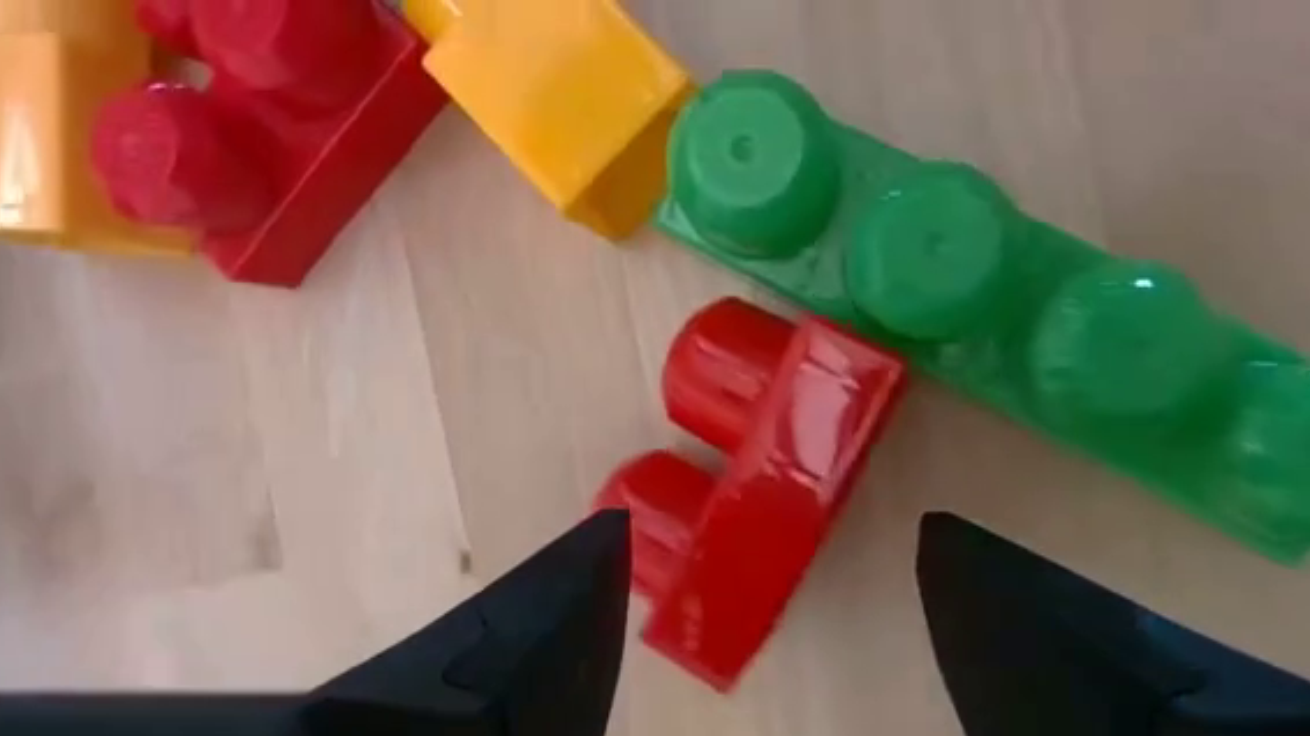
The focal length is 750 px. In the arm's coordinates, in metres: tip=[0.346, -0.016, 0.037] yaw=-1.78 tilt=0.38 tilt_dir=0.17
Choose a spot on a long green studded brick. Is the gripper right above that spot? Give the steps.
Long green studded brick: at (1065, 332)
Where the gripper would land: (782, 544)
Gap right in the picture ~ 0.042 m
Gap up in the picture ~ 0.032 m
Picture right, in the arm's axes = (cos(yaw), sin(yaw)) = (cos(-1.78), sin(-1.78)) = (-0.208, -0.978)
Picture up, in the arm's axes = (-sin(yaw), cos(yaw)) = (0.978, -0.208)
Move = gap right * picture right + gap up * picture up = 0.042 * (-0.208, -0.978) + 0.032 * (0.978, -0.208) = (0.023, -0.048) m
Target = tip + move = (0.346, -0.016) + (0.023, -0.048) = (0.369, -0.064) m
Length of the move = sqrt(0.023**2 + (-0.048)**2) = 0.053 m
Lined up (within 0.02 m)? 0.053 >= 0.02, so no
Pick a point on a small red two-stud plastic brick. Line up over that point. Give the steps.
Small red two-stud plastic brick: at (783, 392)
Where the gripper would land: (782, 544)
Gap right in the picture ~ 0.001 m
Gap up in the picture ~ 0.025 m
Picture right, in the arm's axes = (cos(yaw), sin(yaw)) = (cos(-1.78), sin(-1.78)) = (-0.208, -0.978)
Picture up, in the arm's axes = (-sin(yaw), cos(yaw)) = (0.978, -0.208)
Move = gap right * picture right + gap up * picture up = 0.001 * (-0.208, -0.978) + 0.025 * (0.978, -0.208) = (0.024, -0.006) m
Target = tip + move = (0.346, -0.016) + (0.024, -0.006) = (0.370, -0.022) m
Length of the move = sqrt(0.024**2 + (-0.006)**2) = 0.025 m
Lined up to begin with (within 0.02 m)? 0.025 >= 0.02, so no
